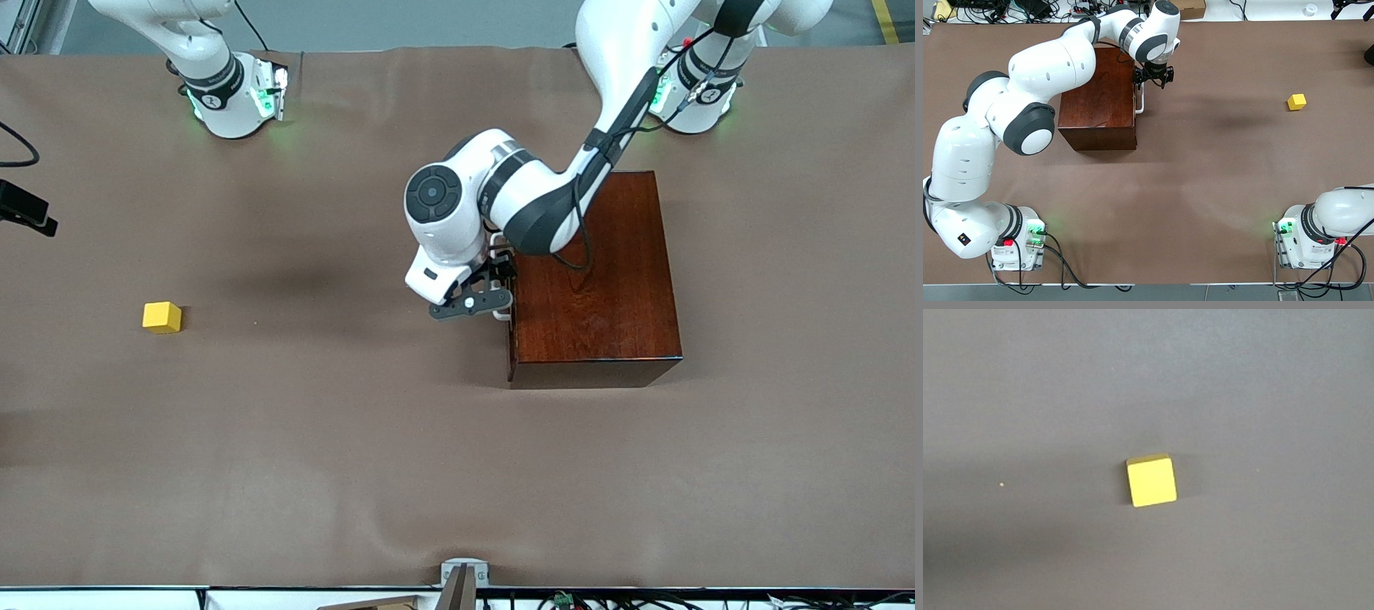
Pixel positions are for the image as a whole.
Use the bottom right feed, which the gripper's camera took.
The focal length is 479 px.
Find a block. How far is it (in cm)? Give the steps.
Position in the image: (1151, 482)
Edge pixels: (1147, 455), (1155, 504)
Span in pixels = sqrt((1155 - 1147)^2 + (504 - 455)^2) = 50 px
Physical span: about 5.6 cm
Depth = focal length * physical span / span in pixels = 479 * 5.6 / 50 = 53.6 cm
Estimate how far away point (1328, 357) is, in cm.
54.9
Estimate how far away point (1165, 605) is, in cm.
61.4
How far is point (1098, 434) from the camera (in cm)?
57.5
